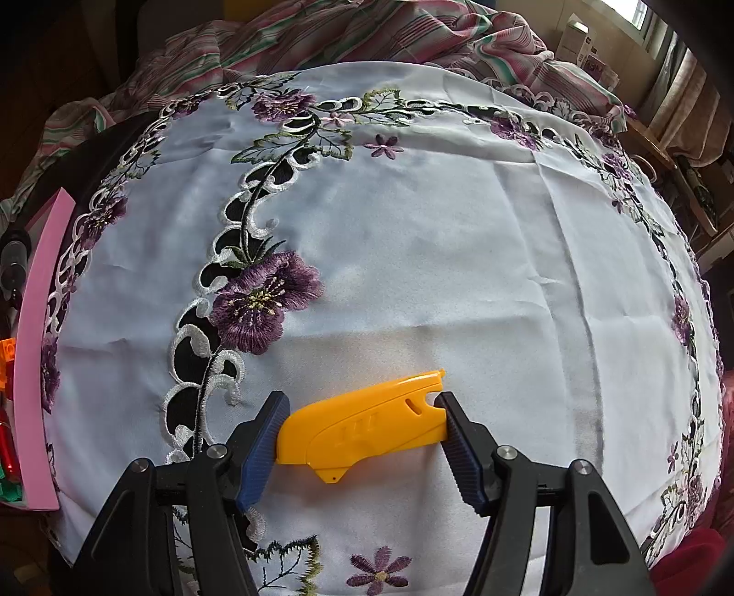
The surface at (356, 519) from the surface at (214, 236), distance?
17.4 centimetres
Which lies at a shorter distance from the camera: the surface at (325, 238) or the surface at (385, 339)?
the surface at (385, 339)
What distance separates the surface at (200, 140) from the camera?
19.1 centimetres
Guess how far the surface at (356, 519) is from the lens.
10.2 centimetres
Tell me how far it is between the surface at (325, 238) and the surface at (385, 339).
6.8 centimetres
